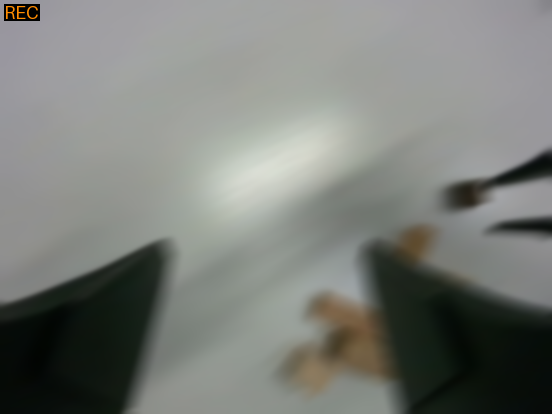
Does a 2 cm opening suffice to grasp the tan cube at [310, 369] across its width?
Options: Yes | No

No

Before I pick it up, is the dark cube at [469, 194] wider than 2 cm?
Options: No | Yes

Yes

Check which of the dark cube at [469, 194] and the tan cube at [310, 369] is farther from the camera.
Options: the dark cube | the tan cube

the dark cube

